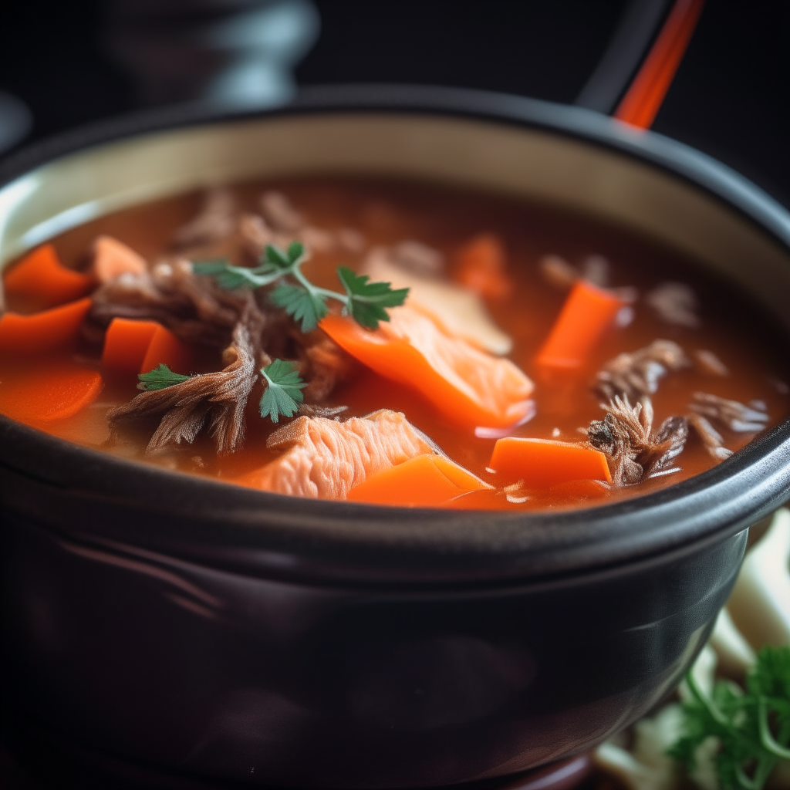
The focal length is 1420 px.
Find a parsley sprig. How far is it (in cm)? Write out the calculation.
Location: (304, 291)
Endpoints: (194, 264), (402, 303)
Apparent size = √((402 − 194)² + (303 − 264)²) = 212 px
Physical size ≈ 5.0 cm
Distance from the camera = focal length × physical size ÷ apparent size = 1420 × 5.0 ÷ 212 = 33.5 cm
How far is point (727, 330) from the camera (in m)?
0.387
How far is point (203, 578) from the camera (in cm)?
25.9
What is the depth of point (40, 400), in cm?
32.5
